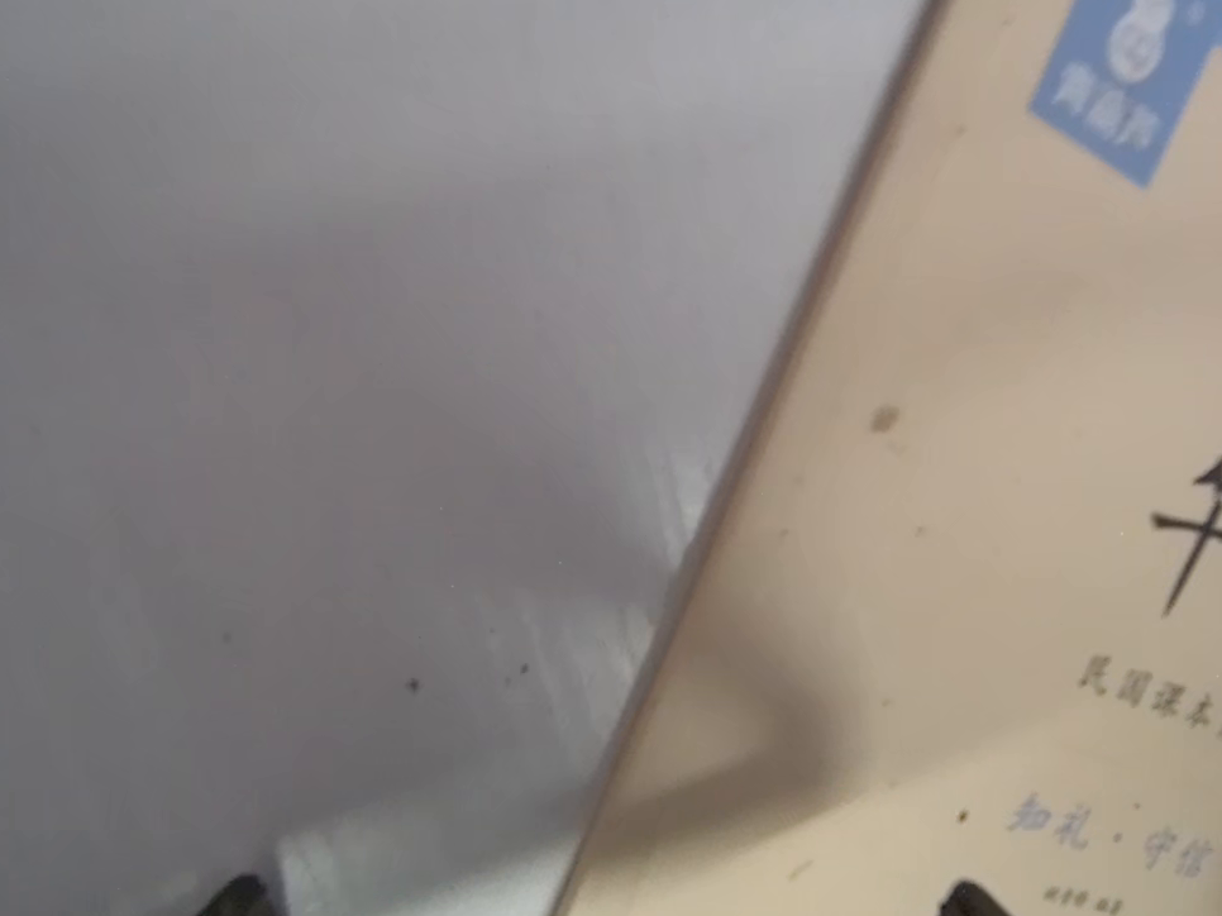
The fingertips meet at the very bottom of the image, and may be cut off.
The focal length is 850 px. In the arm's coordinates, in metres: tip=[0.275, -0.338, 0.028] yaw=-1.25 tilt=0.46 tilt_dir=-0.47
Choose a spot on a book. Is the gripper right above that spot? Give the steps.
Book: at (1211, 411)
Going straight down, the gripper lands at: (580, 864)
Gap right in the picture ≈ 0.085 m
Gap up in the picture ≈ 0.050 m
Picture right, in the arm's axes = (cos(yaw), sin(yaw)) = (cos(-1.25), sin(-1.25)) = (0.315, -0.949)
Picture up, in the arm's axes = (-sin(yaw), cos(yaw)) = (0.949, 0.315)
Move = gap right × picture right + gap up × picture up = 0.085 × (0.315, -0.949) + 0.050 × (0.949, 0.315) = (0.074, -0.065) m
Goal = tip + move = (0.275, -0.338) + (0.074, -0.065) = (0.349, -0.403) m
Distance to move = √(0.074² + (-0.065)²) = 0.098 m
Lined up (within 0.02 m)? 0.098 ≥ 0.02, so no
